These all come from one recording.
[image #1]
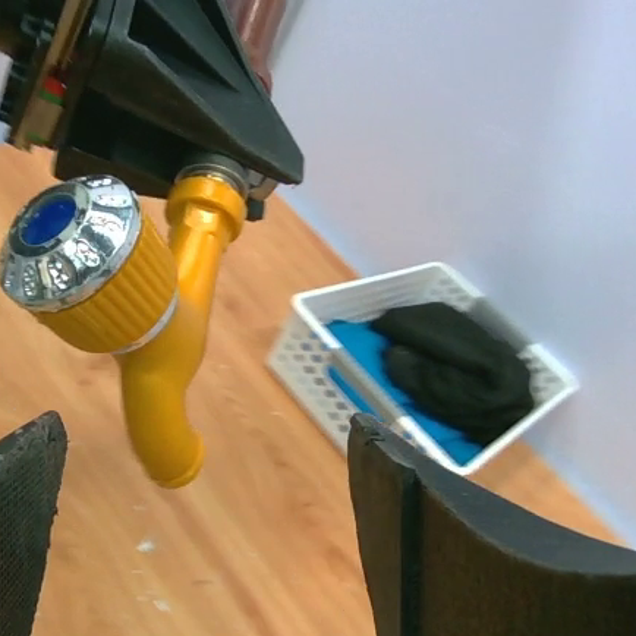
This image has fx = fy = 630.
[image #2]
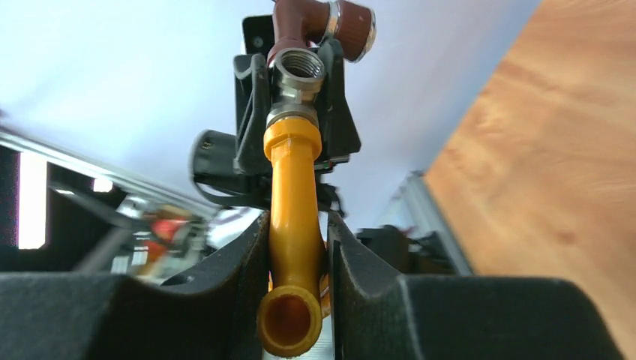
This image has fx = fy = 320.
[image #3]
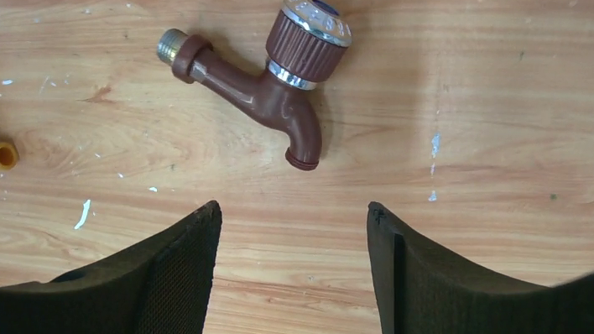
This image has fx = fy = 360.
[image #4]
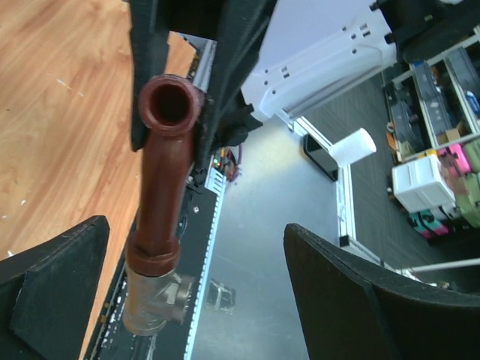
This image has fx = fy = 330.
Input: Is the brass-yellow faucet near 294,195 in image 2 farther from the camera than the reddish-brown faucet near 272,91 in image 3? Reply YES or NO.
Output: NO.
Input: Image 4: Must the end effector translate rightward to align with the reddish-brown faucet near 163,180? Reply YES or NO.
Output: NO.
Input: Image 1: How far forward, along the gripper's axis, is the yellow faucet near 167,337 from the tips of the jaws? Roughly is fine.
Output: 3 cm.
